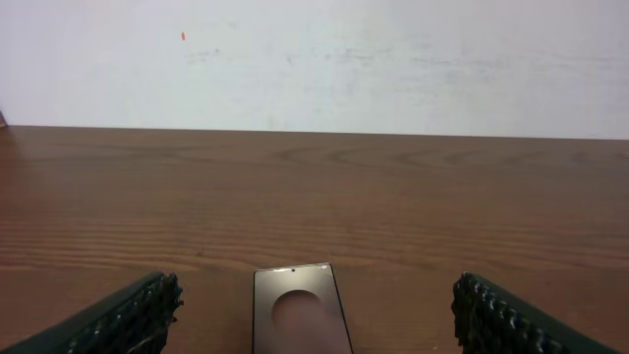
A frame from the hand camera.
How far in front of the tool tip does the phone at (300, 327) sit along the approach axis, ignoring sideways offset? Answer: About 0.111 m.
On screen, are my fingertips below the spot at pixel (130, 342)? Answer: No.
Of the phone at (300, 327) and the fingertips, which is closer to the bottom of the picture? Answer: The phone at (300, 327).
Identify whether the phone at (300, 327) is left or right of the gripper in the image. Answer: Left.
